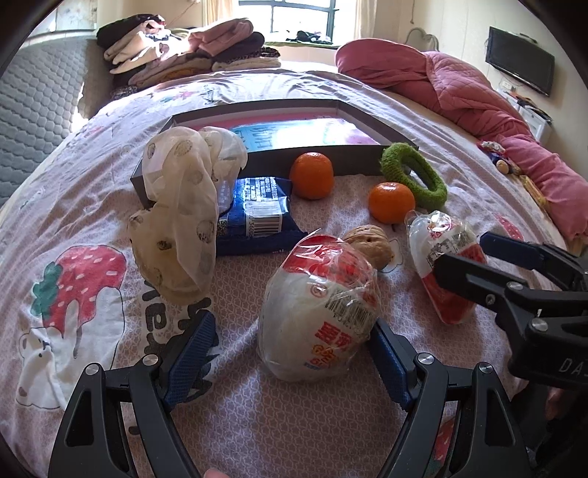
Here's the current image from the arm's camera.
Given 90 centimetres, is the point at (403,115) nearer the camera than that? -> yes
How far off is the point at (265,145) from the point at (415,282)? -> ~21.9 centimetres
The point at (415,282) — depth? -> ~14.0 centimetres
